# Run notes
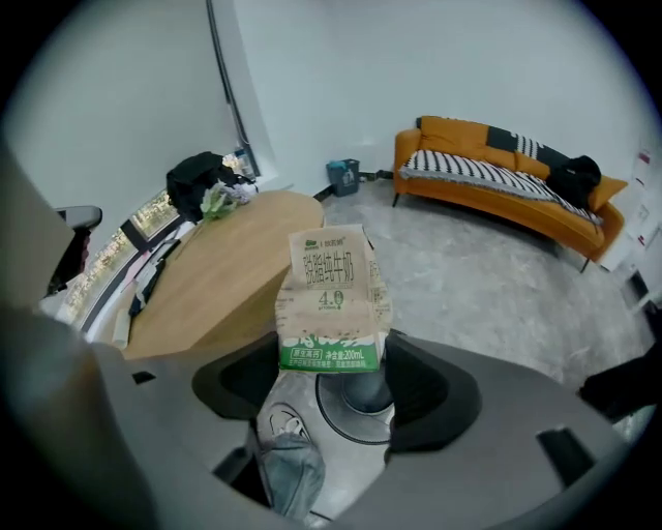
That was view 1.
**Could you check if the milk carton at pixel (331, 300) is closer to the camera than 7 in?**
yes

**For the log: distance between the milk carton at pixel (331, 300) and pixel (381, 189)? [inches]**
60.3

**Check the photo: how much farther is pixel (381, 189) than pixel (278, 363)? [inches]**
50.9

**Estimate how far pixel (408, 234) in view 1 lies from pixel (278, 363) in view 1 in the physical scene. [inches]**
38.6

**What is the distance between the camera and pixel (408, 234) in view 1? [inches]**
35.3

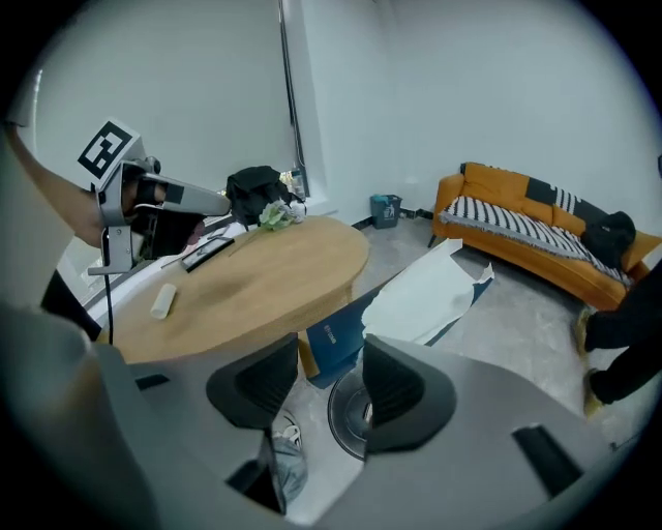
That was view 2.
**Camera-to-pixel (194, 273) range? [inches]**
15.3

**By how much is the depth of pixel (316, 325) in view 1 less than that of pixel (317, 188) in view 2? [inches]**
41.1

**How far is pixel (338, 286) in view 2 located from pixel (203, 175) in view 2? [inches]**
40.5

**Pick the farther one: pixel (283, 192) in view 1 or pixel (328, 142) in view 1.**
pixel (328, 142) in view 1

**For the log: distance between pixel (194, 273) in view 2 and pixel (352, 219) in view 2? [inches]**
47.1

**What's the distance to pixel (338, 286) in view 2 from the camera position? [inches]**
11.8

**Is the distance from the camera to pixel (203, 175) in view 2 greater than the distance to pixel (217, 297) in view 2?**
yes

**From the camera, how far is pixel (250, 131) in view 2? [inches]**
30.2

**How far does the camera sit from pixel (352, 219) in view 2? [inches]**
53.0

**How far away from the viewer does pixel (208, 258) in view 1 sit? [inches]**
11.6

